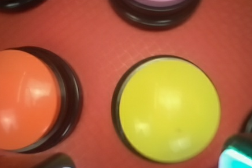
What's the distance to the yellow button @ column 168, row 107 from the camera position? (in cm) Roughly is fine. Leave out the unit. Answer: 13
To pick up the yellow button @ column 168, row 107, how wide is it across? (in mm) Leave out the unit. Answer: 79
